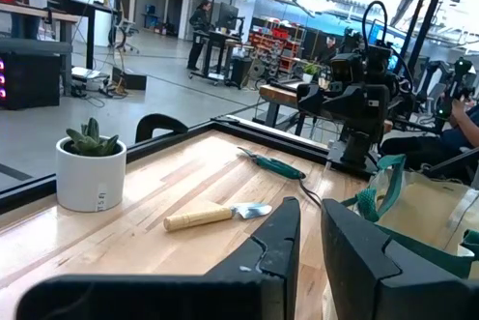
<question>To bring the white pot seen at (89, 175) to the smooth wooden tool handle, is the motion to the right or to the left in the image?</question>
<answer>Right</answer>
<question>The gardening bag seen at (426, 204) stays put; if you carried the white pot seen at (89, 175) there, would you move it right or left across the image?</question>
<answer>Right</answer>
